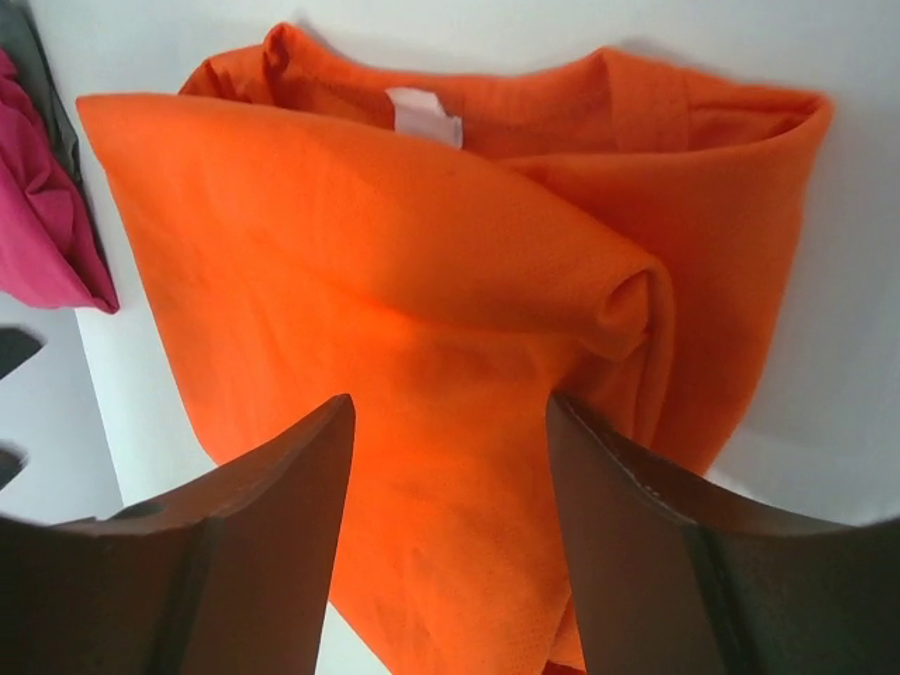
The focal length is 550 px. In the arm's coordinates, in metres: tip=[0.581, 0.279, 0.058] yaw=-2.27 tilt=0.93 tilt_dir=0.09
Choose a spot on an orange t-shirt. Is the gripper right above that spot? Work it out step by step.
Orange t-shirt: at (422, 239)
Going straight down, the gripper lands at: (490, 381)
Gap right in the picture: about -0.008 m
Gap up in the picture: about 0.043 m
Picture right, in the arm's axes = (cos(yaw), sin(yaw)) = (cos(-2.27), sin(-2.27)) = (-0.644, -0.765)
Picture up, in the arm's axes = (-sin(yaw), cos(yaw)) = (0.765, -0.644)
Move = gap right * picture right + gap up * picture up = -0.008 * (-0.644, -0.765) + 0.043 * (0.765, -0.644) = (0.038, -0.022) m
Goal = tip + move = (0.581, 0.279) + (0.038, -0.022) = (0.619, 0.257) m
Distance to move = sqrt(0.038^2 + (-0.022)^2) = 0.044 m
Lined up (within 0.02 m)? 0.044 >= 0.02, so no
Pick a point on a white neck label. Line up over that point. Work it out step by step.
White neck label: at (425, 116)
Going straight down, the gripper lands at: (490, 381)
Gap right in the picture: about -0.035 m
Gap up in the picture: about 0.075 m
Picture right, in the arm's axes = (cos(yaw), sin(yaw)) = (cos(-2.27), sin(-2.27)) = (-0.644, -0.765)
Picture up, in the arm's axes = (-sin(yaw), cos(yaw)) = (0.765, -0.644)
Move = gap right * picture right + gap up * picture up = -0.035 * (-0.644, -0.765) + 0.075 * (0.765, -0.644) = (0.080, -0.022) m
Goal = tip + move = (0.581, 0.279) + (0.080, -0.022) = (0.661, 0.257) m
Distance to move = sqrt(0.080^2 + (-0.022)^2) = 0.083 m
Already lined up (within 0.02 m)? 0.083 >= 0.02, so no
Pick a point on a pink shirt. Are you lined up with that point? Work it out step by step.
Pink shirt: at (44, 213)
Going straight down, the gripper lands at: (490, 381)
Gap right in the picture: about -0.434 m
Gap up in the picture: about 0.027 m
Picture right, in the arm's axes = (cos(yaw), sin(yaw)) = (cos(-2.27), sin(-2.27)) = (-0.644, -0.765)
Picture up, in the arm's axes = (-sin(yaw), cos(yaw)) = (0.765, -0.644)
Move = gap right * picture right + gap up * picture up = -0.434 * (-0.644, -0.765) + 0.027 * (0.765, -0.644) = (0.300, 0.315) m
Goal = tip + move = (0.581, 0.279) + (0.300, 0.315) = (0.881, 0.594) m
Distance to move = sqrt(0.300^2 + 0.315^2) = 0.435 m
Lined up (within 0.02 m)? 0.435 >= 0.02, so no
